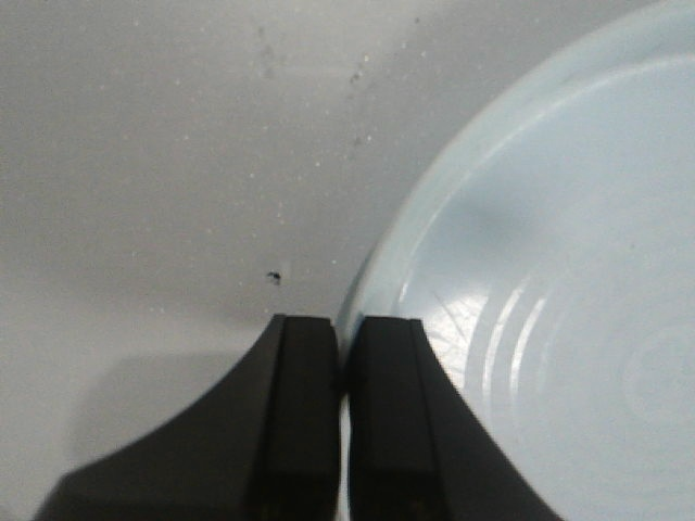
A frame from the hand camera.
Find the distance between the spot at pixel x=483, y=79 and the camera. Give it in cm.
Around 12.3 centimeters.
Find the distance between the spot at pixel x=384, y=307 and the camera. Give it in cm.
Around 13.2 centimeters.
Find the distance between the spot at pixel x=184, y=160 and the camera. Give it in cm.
Around 12.2 centimeters.
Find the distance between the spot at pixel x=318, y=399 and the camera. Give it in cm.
Around 8.7 centimeters.
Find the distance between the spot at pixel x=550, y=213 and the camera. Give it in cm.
Around 13.0 centimeters.
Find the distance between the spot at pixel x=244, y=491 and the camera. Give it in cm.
Around 6.4 centimeters.
